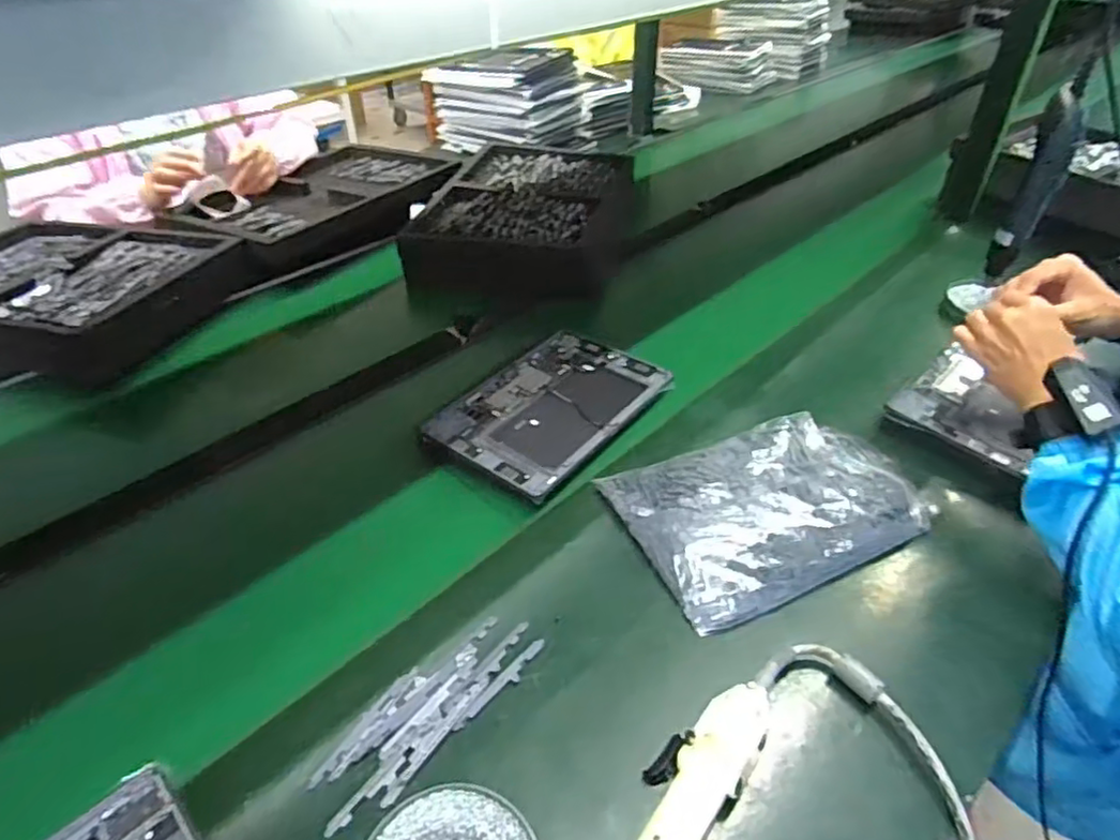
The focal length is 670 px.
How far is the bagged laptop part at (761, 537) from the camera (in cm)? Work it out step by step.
Edges: (655, 572), (887, 456)
Real size ≈ 25.0 cm
Size in the image = √((887 − 655)² + (572 − 456)²) = 259 px
Distance from the camera = focal length × real size ÷ size in the image = 670 × 25.0 ÷ 259 = 64.7 cm
